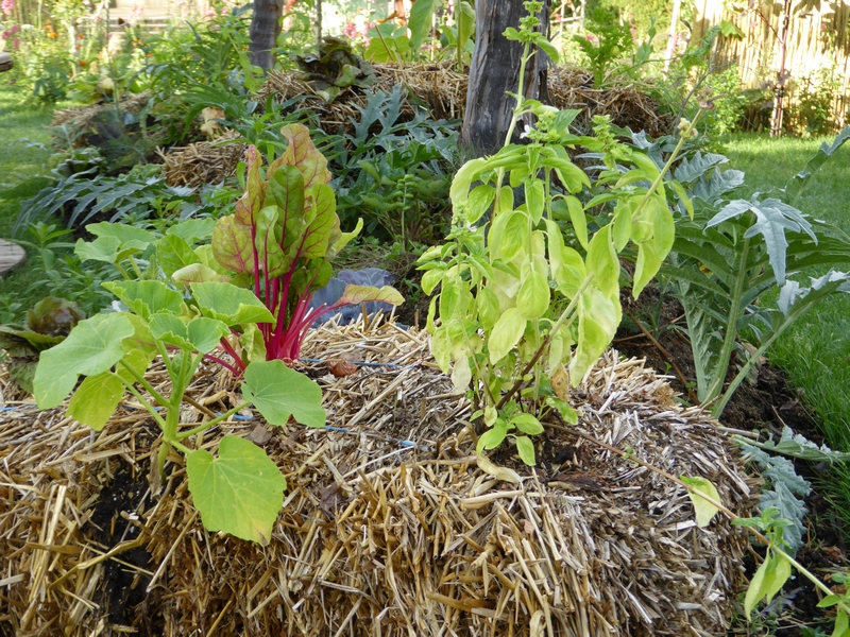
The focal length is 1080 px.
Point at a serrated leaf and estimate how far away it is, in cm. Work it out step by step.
Pixel: (236, 488)
Edge pixels: (202, 449), (270, 538)
Apparent size = √((270 − 202)² + (538 − 449)²) = 112 px
Real size ≈ 11.5 cm
Distance from the camera = focal length × real size / apparent size = 1080 × 11.5 / 112 = 110.9 cm
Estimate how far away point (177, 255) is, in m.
1.354
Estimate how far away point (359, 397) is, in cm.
134.2
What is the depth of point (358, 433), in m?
1.273
